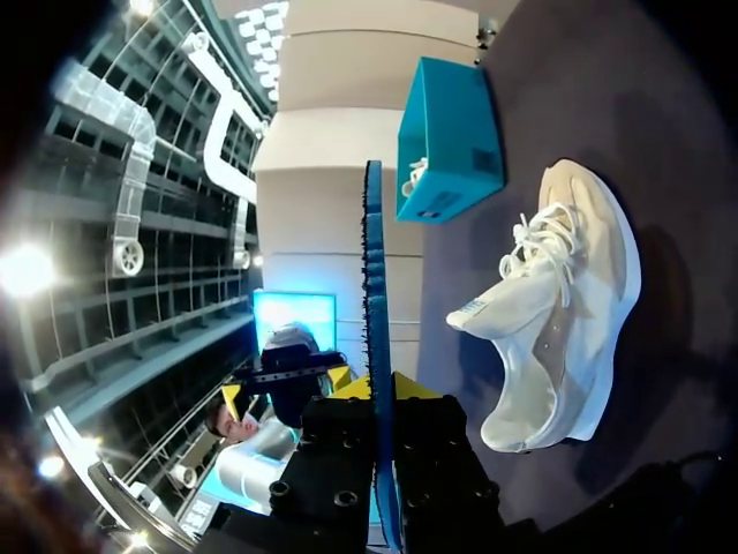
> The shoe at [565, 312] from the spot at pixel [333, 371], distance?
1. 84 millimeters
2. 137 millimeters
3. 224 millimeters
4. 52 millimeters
3
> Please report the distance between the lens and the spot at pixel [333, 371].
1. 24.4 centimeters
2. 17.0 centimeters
1
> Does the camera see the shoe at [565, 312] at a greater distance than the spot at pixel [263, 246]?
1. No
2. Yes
1
